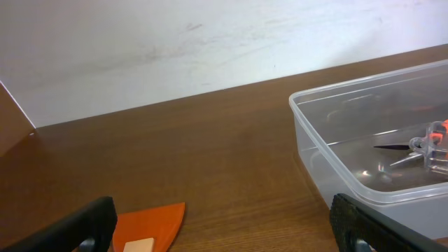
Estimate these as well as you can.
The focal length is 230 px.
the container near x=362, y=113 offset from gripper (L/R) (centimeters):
right by 20
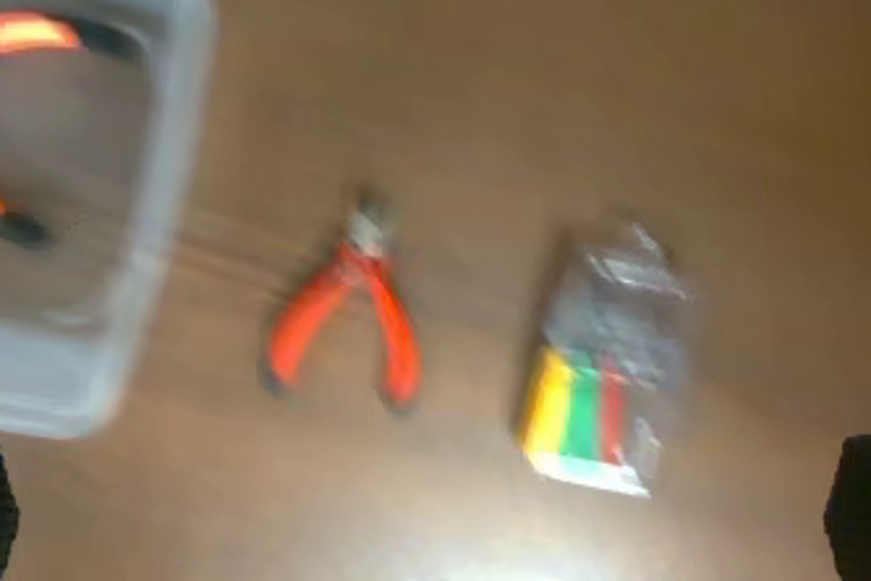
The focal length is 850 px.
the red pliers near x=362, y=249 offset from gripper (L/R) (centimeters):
left by 3
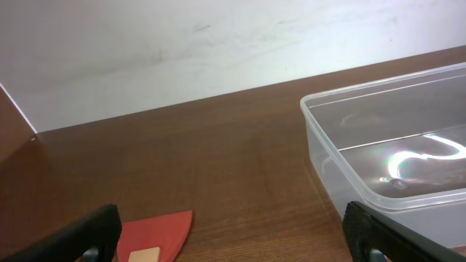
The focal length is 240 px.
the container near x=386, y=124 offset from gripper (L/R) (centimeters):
right by 22
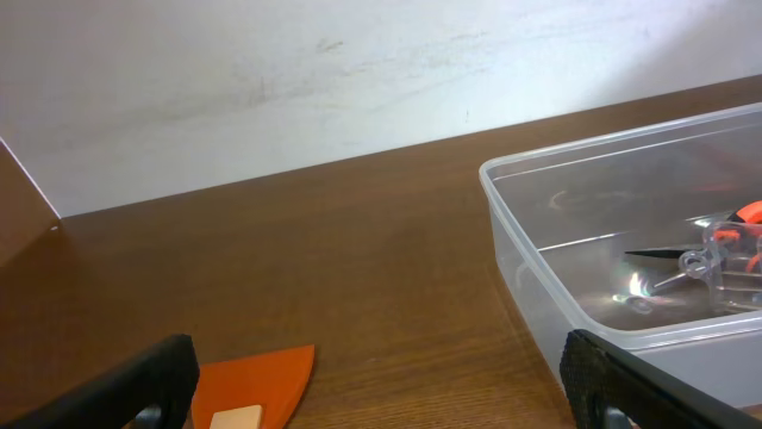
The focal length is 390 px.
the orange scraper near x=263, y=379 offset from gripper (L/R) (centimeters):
left by 9
